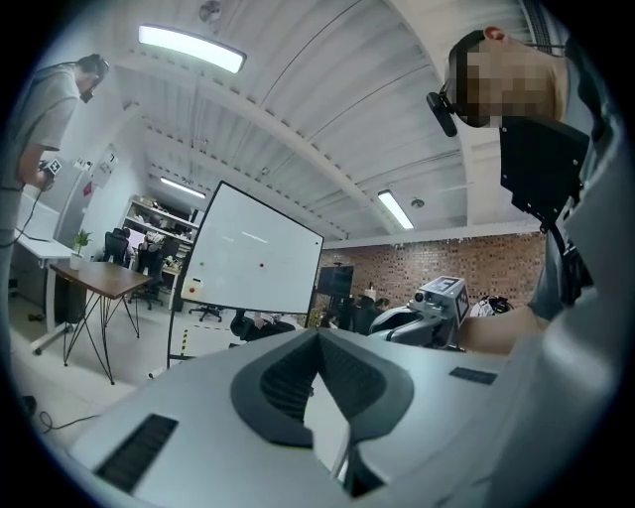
Is point 370,239 or point 445,262 the nearer one? Reply in plain English. Answer: Point 445,262, I think.
I need to know which of point 378,179 and point 339,250 is farther from the camera. Reply in plain English. Answer: Point 339,250 sits farther back.
How far away from the viewer does point 367,186 sit? Reply in plain English. Answer: The camera is 10.2 ft from point 367,186.
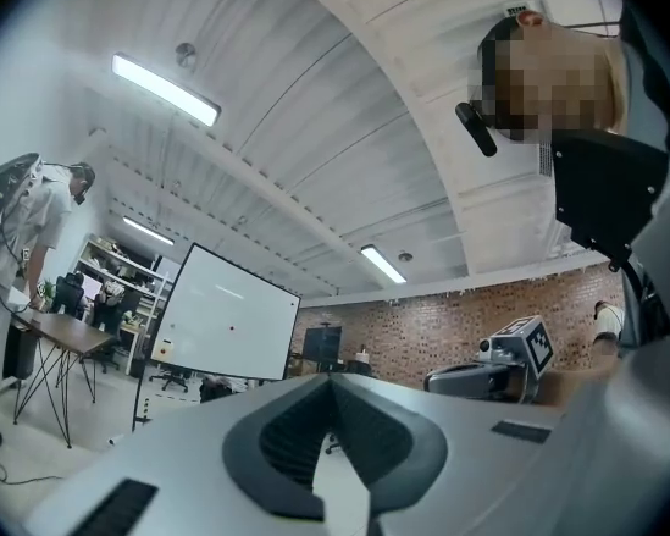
Is point 327,192 or point 182,276 the nearer one? Reply in plain English. Answer: Point 182,276, I think.
I need to know which of point 337,255 and point 227,193 is farther from the camera. Reply in plain English. Answer: Point 337,255 sits farther back.
How far away from the viewer does point 226,213 sit? Reply in plain English. Answer: The camera is 11.4 ft from point 226,213.
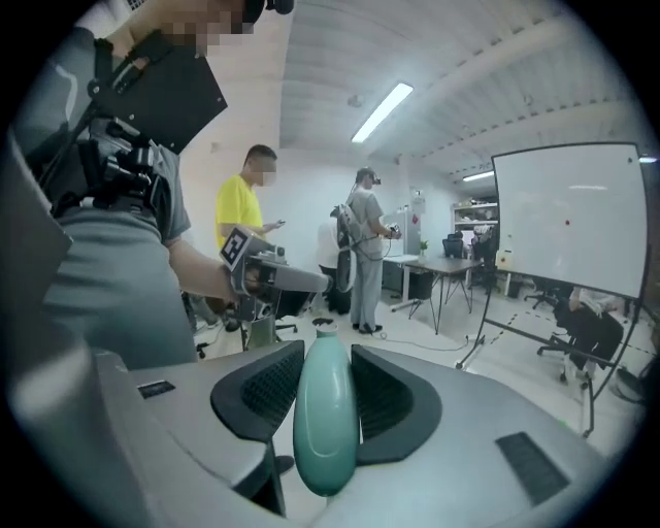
Is point 353,250 or point 194,226 the nearer one? Reply in plain English. Answer: Point 353,250, I think.
I need to know which of point 420,327 and point 331,129 is farther from the camera. Reply in plain English. Answer: Point 331,129 sits farther back.
How far away from the viewer does point 391,274 sit? Reply in plain English. Answer: The camera is 12.1 ft from point 391,274.
